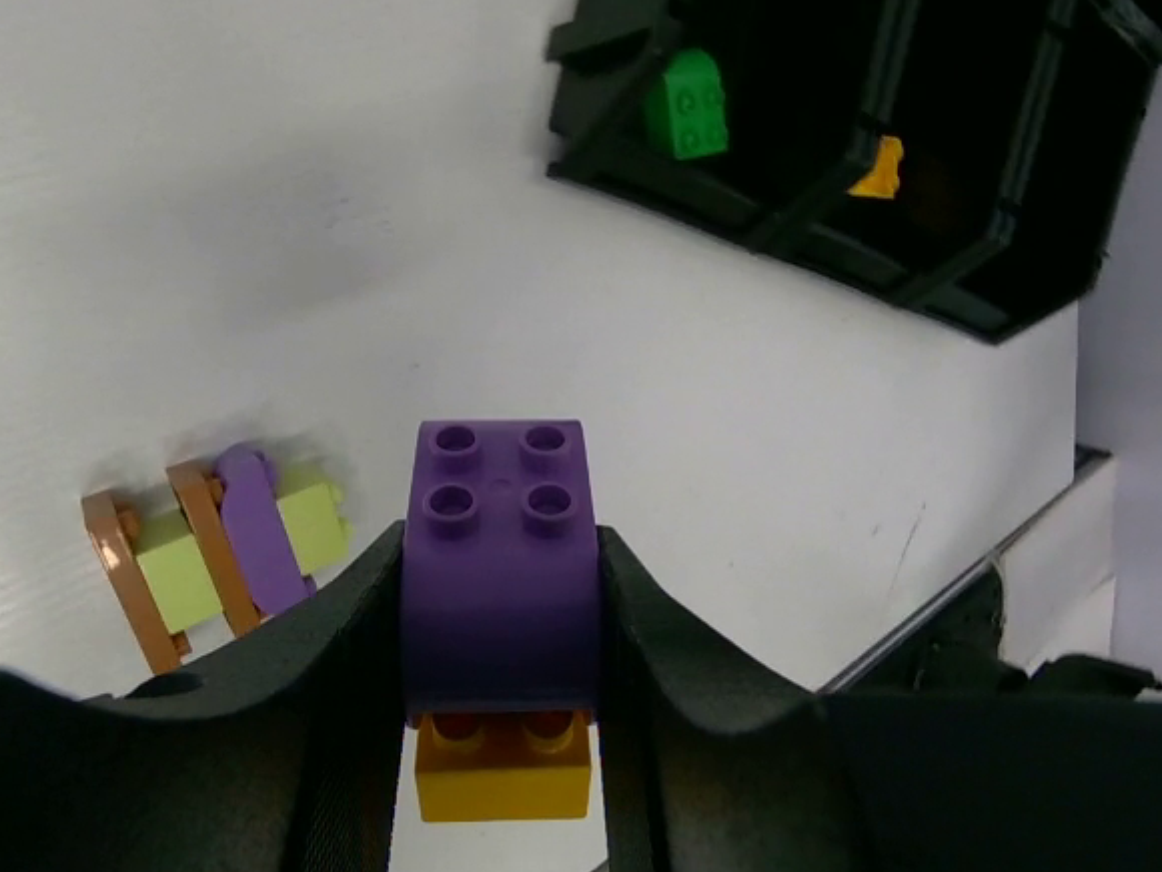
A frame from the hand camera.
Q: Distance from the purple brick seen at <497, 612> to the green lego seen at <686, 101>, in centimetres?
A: 29.9 centimetres
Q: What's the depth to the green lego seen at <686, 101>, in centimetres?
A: 34.9 centimetres
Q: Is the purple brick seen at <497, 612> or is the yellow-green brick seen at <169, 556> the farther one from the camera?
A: the yellow-green brick
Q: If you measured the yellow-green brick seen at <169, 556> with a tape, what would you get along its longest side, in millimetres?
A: 41 millimetres
